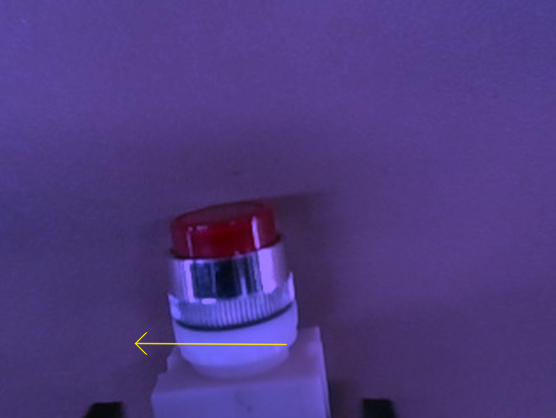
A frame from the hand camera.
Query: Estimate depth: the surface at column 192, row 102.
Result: 6.2 inches
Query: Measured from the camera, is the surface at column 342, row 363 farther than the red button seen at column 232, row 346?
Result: yep
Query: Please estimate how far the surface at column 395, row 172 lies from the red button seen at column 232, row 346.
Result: 2.1 inches
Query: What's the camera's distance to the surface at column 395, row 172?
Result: 6.3 inches
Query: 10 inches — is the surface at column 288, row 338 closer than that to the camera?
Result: yep
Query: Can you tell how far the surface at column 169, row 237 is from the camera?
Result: 6.5 inches
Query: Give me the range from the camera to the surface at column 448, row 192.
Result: 6.3 inches
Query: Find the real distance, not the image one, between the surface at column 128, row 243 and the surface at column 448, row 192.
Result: 3.0 inches
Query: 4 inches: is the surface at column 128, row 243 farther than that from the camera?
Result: yep
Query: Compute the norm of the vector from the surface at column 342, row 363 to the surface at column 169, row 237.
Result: 2.1 inches
